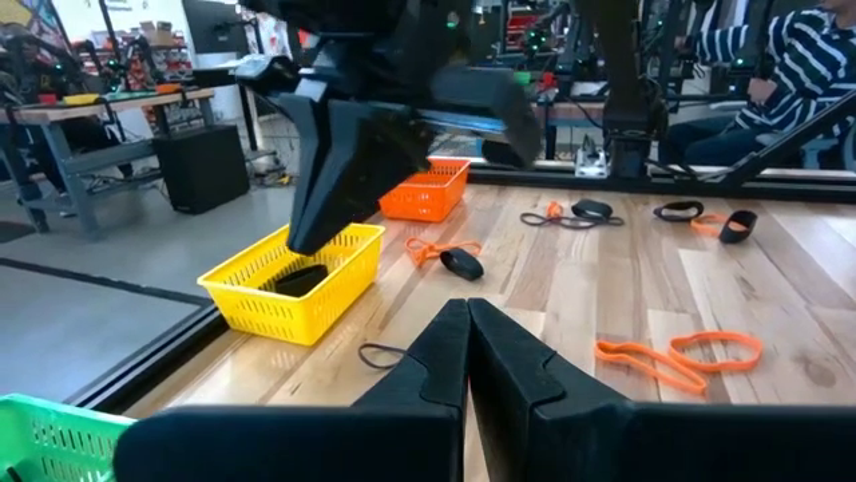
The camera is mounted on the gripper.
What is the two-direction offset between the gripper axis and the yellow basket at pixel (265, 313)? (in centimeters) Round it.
Go 15 centimeters left and 12 centimeters down.
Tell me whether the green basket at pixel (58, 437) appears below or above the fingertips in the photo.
In the photo, the green basket at pixel (58, 437) is below the fingertips.
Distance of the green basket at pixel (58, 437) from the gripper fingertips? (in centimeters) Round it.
Looks like 27 centimeters.
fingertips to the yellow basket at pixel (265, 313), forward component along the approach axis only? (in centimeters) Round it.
I'd say 22 centimeters.
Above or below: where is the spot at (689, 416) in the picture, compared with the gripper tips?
The spot at (689, 416) appears below the gripper tips in the picture.
